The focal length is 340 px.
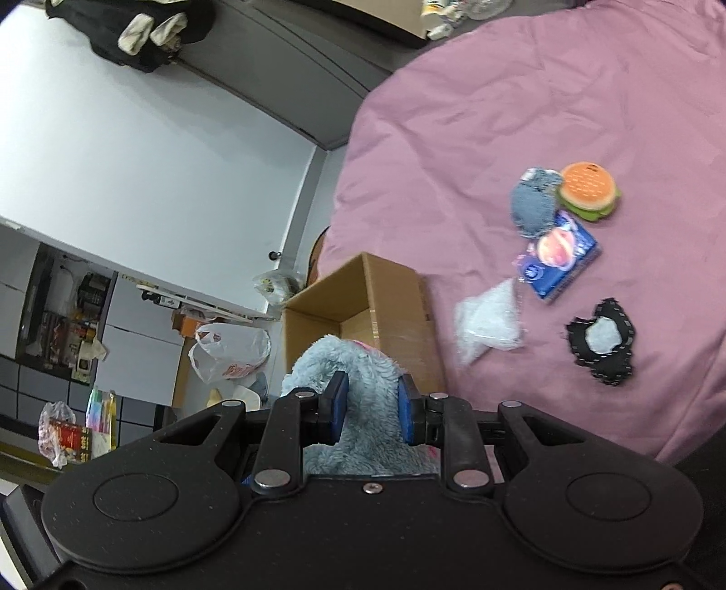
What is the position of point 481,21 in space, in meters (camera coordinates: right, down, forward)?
(0.220, -0.566, 0.491)

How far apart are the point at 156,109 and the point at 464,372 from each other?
150.3 centimetres

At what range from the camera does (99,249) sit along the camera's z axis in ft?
3.09

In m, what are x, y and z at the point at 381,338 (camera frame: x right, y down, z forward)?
(0.007, 0.034, 0.292)

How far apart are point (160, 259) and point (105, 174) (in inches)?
16.89

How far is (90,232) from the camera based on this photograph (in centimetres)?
90.7

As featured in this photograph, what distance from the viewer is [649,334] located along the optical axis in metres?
0.20

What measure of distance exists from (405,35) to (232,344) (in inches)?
49.87

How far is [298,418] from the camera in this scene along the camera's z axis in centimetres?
8.2

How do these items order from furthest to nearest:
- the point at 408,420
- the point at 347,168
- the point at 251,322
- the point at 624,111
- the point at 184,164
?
the point at 251,322 → the point at 184,164 → the point at 347,168 → the point at 624,111 → the point at 408,420

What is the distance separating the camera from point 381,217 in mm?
478

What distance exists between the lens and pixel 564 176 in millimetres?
260

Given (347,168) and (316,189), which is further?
(316,189)

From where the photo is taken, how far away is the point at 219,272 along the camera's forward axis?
4.299 ft

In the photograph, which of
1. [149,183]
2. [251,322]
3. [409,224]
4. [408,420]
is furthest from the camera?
[251,322]

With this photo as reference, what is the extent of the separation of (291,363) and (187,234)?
1095 mm

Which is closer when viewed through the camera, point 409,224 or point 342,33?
point 409,224

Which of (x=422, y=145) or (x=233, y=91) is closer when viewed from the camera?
(x=422, y=145)

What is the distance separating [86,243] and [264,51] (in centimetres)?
100.6

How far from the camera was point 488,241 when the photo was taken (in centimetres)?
33.8

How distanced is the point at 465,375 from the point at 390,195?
0.922 ft

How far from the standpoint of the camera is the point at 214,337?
50.30 inches

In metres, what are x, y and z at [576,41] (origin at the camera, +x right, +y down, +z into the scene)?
(0.272, -0.344, 0.292)
